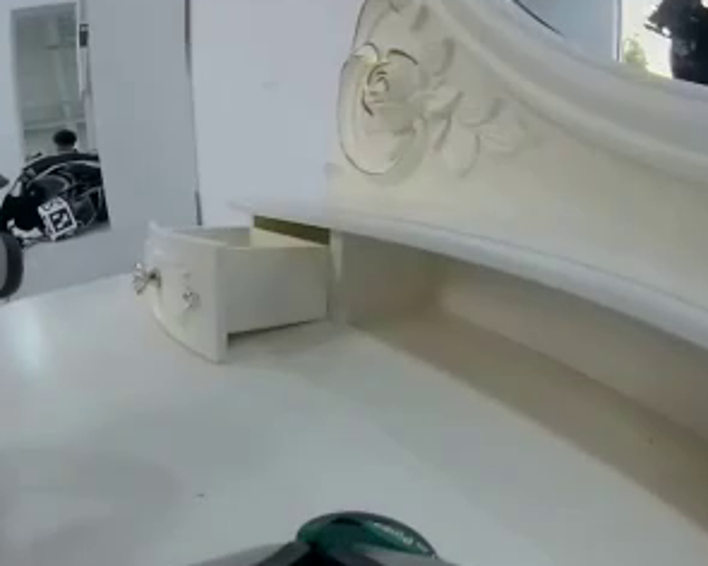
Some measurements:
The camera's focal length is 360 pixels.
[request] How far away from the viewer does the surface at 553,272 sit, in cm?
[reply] around 13.3 centimeters
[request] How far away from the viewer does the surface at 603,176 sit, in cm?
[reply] around 20.4 centimeters
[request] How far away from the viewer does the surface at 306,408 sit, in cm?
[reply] around 18.3 centimeters
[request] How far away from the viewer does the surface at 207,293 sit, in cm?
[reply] around 21.4 centimeters
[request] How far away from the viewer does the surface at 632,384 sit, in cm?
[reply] around 19.5 centimeters
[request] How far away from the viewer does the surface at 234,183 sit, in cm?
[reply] around 76.2 centimeters
